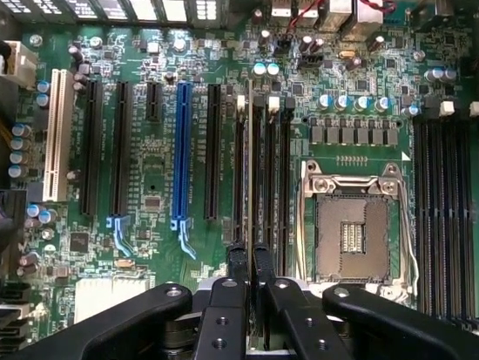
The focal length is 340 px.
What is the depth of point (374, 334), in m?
0.091
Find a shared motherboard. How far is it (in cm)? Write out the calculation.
Pixel: (165, 146)
Edge pixels: (13, 183), (474, 159)
Span in the image = √((474 − 13)² + (183 − 159)²) = 462 px
Real span ≈ 31.5 cm
Depth = focal length × real span / span in the image = 340 × 31.5 / 462 = 23.2 cm
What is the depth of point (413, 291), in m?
0.224
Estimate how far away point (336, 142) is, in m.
0.231
